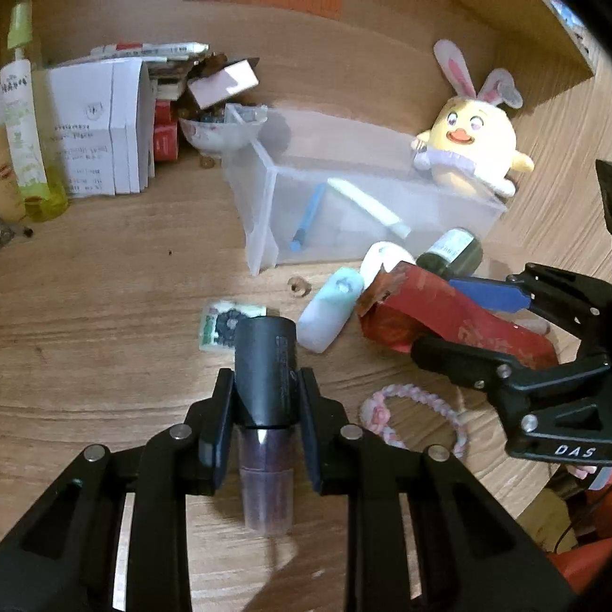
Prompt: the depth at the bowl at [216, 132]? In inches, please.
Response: From the lens, the bowl at [216, 132] is about 10.4 inches away.

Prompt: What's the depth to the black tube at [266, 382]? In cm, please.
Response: In camera coordinates, the black tube at [266, 382] has a depth of 10.4 centimetres.

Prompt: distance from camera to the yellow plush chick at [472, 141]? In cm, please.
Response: Relative to the camera, the yellow plush chick at [472, 141] sits at a depth of 28.9 centimetres.

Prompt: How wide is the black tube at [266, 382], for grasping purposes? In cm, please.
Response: The true width of the black tube at [266, 382] is 2.4 centimetres.

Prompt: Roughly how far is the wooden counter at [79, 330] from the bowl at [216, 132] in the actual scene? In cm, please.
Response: The distance of the wooden counter at [79, 330] from the bowl at [216, 132] is about 23.6 centimetres.

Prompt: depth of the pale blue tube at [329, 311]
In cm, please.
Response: The range from the camera to the pale blue tube at [329, 311] is 16.7 centimetres.

